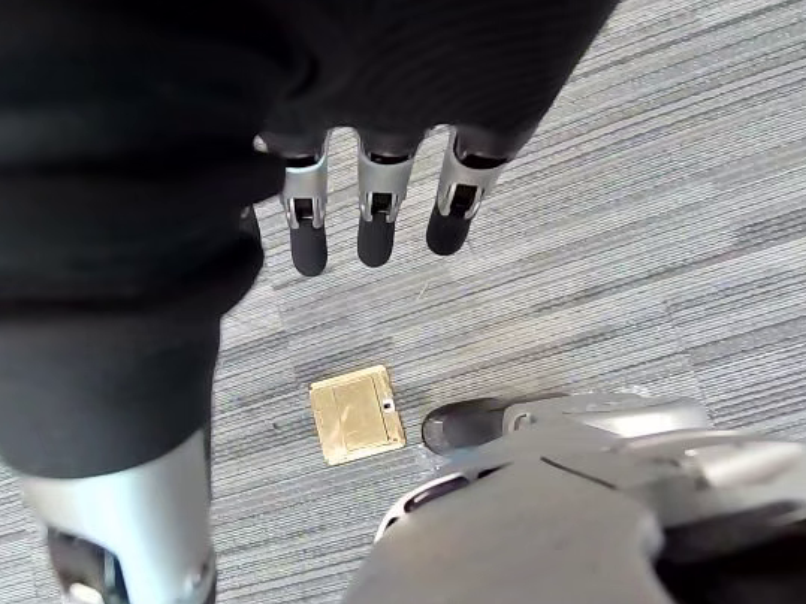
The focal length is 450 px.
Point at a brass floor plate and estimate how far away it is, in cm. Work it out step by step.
Pixel: (352, 405)
Endpoints: (345, 375), (367, 455)
Size in pixels = sqrt((367 - 345)**2 + (455 - 375)**2) = 83 px
Physical size ~ 10.9 cm
Distance from the camera = focal length * physical size / size in pixels = 450 * 10.9 / 83 = 59.1 cm
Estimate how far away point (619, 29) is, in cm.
58.9
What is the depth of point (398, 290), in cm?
62.1
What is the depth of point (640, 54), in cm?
58.2
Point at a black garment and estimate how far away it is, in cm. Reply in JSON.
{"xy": [90, 78], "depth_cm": 3.6}
